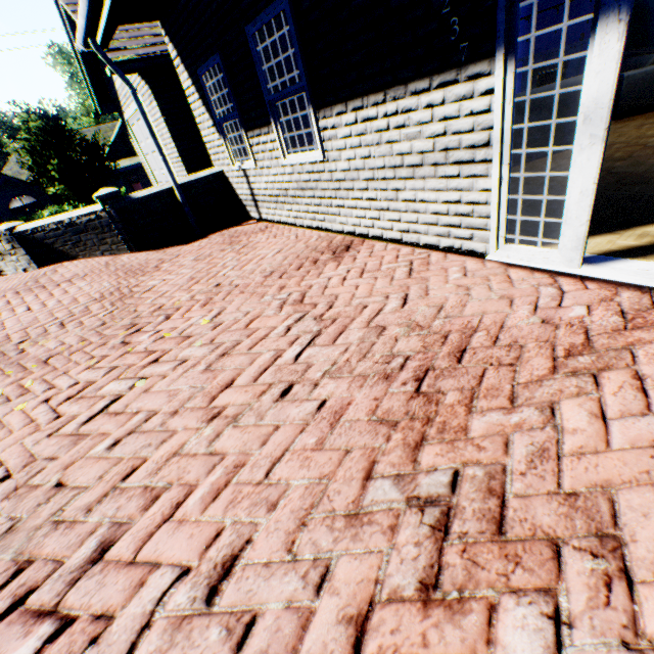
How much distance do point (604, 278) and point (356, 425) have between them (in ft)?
7.04

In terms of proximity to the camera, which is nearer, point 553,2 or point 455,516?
point 455,516

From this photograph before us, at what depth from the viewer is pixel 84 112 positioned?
212 ft

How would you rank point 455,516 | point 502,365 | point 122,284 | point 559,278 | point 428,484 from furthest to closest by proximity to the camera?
point 122,284
point 559,278
point 502,365
point 428,484
point 455,516

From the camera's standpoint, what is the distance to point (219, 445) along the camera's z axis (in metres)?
1.99

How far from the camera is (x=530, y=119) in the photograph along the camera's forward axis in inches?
197

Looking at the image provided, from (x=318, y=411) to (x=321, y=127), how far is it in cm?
356

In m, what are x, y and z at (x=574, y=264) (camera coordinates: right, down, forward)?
(1.93, -0.49, 2.54)

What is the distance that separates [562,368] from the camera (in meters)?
1.92

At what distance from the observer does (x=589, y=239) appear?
9.48ft

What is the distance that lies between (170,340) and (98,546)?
75.1 inches

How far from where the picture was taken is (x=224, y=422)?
2139mm

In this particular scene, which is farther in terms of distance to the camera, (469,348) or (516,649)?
(469,348)

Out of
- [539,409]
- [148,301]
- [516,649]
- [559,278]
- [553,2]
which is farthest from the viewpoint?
[553,2]

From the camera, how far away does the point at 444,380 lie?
2041 millimetres

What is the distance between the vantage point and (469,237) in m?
3.17

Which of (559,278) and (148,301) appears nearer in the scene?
(559,278)

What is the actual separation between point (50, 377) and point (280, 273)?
100.0 inches

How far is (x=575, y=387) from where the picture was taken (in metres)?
1.79

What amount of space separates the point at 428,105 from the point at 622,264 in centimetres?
201

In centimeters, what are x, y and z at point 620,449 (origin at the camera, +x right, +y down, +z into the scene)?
(132, 55, 147)

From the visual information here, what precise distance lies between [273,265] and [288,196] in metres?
1.66

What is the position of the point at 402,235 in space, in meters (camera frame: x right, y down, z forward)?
(0.88, -1.08, 3.85)
